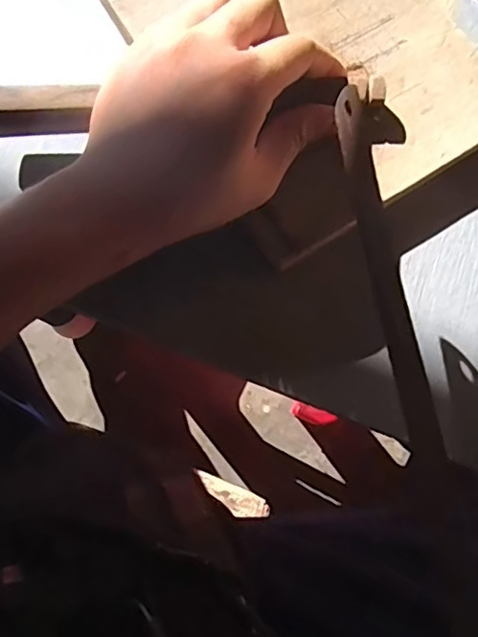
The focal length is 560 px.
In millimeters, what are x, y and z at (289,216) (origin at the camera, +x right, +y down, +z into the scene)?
(26, -53, 280)

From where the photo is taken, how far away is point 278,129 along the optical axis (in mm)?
256

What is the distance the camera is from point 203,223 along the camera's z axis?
0.828 ft

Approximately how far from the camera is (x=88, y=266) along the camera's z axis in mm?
249

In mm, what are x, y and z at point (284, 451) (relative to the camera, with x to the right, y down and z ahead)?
(59, 170, 788)

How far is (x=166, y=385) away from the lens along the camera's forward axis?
0.790m

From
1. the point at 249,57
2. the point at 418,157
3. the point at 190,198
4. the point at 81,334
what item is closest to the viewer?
the point at 249,57

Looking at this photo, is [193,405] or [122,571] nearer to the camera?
[122,571]

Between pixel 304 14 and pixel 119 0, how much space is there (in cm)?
10.4

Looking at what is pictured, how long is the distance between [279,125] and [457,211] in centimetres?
11.2

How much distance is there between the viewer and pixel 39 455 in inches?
15.05

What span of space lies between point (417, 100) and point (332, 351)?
14.0 centimetres

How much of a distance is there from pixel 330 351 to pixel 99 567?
6.97 inches

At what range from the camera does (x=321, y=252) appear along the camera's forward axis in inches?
11.19

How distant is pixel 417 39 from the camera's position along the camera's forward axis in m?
0.292

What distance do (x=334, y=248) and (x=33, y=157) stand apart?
17.1 centimetres

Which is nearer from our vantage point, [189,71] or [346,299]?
[189,71]

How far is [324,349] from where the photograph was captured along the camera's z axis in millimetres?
286

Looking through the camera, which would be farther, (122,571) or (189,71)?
(122,571)

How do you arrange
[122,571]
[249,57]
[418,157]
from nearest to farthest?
[249,57] < [418,157] < [122,571]

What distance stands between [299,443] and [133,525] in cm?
45.6

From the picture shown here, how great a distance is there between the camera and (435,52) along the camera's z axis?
0.956 ft

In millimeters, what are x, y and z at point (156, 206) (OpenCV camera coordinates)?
(-36, -49, 239)
